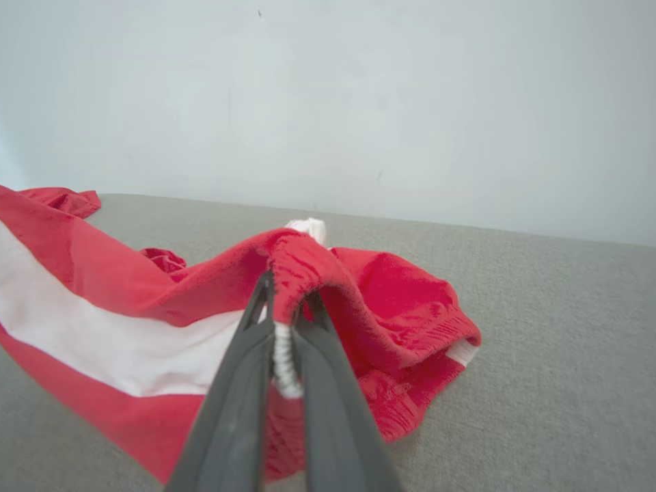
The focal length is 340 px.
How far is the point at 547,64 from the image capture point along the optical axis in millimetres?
441

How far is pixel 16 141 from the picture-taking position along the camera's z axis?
2.951 feet

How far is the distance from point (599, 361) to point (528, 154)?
34.7 centimetres

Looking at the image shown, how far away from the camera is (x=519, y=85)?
46.0 cm

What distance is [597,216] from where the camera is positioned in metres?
0.49

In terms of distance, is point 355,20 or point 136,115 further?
point 136,115

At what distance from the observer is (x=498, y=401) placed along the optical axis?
202 millimetres

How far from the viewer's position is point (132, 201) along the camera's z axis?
0.54 metres

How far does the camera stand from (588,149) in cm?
46.3

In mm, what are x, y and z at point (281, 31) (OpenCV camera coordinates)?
(-71, -328, 531)

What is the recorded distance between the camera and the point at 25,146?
895mm

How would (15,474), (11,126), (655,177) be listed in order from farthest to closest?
(11,126), (655,177), (15,474)

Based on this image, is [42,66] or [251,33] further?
[42,66]

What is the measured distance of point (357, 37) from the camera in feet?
1.64

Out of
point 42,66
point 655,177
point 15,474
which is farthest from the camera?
point 42,66

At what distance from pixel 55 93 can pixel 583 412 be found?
1084mm

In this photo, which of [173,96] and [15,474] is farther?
[173,96]

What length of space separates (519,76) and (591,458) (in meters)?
0.44

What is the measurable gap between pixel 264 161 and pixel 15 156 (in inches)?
34.80

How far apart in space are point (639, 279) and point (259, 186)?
571 millimetres

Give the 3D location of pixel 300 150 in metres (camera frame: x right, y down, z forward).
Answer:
(-0.049, -0.169, 0.608)

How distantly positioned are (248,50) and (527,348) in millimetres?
575

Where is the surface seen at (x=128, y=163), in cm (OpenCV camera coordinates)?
(-47.5, -19.8, 77.6)
